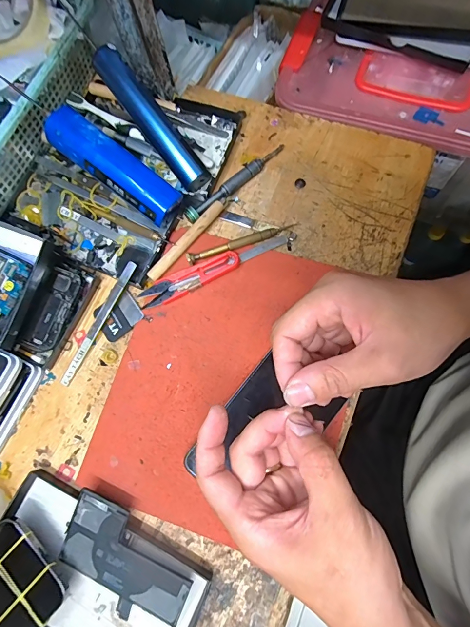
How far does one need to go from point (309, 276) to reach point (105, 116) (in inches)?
10.87

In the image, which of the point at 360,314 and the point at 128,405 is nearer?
the point at 360,314

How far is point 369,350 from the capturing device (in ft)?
0.692

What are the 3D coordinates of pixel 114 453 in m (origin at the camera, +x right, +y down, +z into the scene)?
(-0.105, 0.122, 0.314)

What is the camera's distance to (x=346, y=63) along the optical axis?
443 mm

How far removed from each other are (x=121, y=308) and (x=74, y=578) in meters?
0.225

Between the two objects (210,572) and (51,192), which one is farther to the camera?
(51,192)

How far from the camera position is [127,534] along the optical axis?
11.21 inches

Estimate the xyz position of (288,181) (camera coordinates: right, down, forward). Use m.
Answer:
(0.056, -0.136, 0.372)

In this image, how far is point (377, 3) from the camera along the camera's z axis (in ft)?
1.368

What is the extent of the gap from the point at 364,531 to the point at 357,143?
34.9 cm

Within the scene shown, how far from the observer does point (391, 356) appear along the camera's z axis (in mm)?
204

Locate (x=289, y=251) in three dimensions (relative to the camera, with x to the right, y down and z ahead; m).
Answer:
(0.053, -0.061, 0.352)

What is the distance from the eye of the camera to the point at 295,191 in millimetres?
369

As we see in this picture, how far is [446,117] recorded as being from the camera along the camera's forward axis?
0.406 m

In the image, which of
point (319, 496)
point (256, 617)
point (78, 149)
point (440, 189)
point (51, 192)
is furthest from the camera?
point (440, 189)

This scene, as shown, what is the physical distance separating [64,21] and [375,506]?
60.1cm

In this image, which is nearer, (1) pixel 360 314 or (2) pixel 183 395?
(1) pixel 360 314

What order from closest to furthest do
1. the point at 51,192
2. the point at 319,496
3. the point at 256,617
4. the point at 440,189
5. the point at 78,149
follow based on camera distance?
the point at 319,496 → the point at 256,617 → the point at 78,149 → the point at 51,192 → the point at 440,189

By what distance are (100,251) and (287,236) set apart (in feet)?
0.617

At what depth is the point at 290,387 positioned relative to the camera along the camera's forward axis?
8.74 inches

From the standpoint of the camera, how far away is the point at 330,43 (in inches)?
17.53

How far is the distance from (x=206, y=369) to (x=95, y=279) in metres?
0.144
